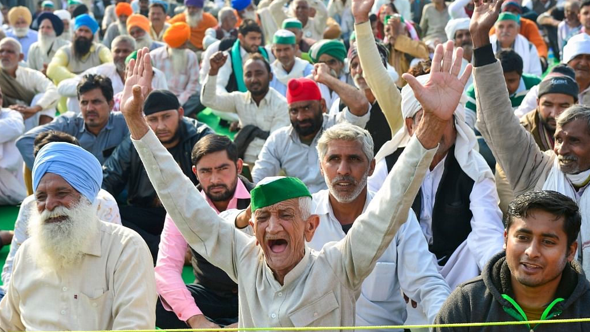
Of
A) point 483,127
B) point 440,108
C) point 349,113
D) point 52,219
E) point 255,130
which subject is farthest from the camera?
point 255,130

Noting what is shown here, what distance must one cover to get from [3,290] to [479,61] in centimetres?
281

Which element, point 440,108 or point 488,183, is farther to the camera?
point 488,183

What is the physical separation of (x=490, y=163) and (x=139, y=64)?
2.98m

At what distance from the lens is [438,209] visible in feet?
12.7

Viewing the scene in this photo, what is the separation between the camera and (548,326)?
2.70m

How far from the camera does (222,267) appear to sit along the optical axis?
3.09 m

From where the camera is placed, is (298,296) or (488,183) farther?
(488,183)

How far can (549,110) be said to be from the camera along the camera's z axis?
4612 mm

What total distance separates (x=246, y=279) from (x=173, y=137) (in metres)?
2.66

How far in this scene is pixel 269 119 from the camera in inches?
281

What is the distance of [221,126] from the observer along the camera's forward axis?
9774 mm

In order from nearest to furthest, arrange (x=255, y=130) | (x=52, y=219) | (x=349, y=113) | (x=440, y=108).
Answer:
1. (x=440, y=108)
2. (x=52, y=219)
3. (x=349, y=113)
4. (x=255, y=130)

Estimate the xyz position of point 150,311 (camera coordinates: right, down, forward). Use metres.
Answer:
(-0.53, 0.54, 3.19)

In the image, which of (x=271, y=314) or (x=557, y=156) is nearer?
(x=271, y=314)

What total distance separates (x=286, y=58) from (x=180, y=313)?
4748 mm

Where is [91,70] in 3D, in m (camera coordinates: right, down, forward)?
(-2.10, -0.98, 8.86)

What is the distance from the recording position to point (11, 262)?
14.2 feet

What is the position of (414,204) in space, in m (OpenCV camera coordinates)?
(0.55, 0.17, 3.95)

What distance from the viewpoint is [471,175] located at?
380cm

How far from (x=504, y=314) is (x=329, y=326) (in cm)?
57

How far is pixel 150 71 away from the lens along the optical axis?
10.3 ft

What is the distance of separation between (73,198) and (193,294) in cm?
115
